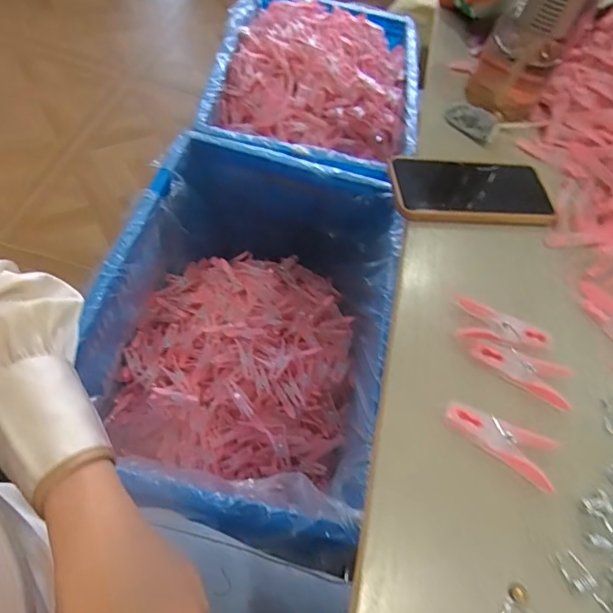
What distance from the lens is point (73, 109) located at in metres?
1.445

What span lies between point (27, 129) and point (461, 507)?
1.622 meters

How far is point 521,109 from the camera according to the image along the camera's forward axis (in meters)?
0.538

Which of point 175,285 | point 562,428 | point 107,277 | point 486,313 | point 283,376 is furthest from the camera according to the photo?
point 175,285

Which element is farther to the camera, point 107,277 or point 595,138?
point 107,277

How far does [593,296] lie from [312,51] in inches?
36.23

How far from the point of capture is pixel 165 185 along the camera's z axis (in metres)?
0.856

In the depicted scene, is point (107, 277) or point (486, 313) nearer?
point (486, 313)

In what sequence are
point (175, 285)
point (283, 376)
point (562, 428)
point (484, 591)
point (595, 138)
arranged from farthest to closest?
point (175, 285), point (283, 376), point (595, 138), point (562, 428), point (484, 591)

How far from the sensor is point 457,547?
29.7cm

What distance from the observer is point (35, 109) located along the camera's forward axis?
4.716 ft

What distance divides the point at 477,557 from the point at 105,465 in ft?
0.757

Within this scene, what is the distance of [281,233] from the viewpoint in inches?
42.16

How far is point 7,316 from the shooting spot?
0.958 feet

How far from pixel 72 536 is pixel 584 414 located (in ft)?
1.134

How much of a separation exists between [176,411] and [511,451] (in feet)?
2.058

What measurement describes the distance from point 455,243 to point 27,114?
1502 mm

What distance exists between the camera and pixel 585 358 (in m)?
0.377

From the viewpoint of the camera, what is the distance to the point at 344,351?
90.3 cm

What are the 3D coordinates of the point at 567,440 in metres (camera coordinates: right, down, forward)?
(0.186, 0.095, 0.339)

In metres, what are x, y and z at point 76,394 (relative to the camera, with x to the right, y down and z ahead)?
(-0.145, 0.055, 0.301)

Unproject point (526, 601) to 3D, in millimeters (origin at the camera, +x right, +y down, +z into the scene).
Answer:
(128, 172, 278)

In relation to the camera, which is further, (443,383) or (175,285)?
(175,285)
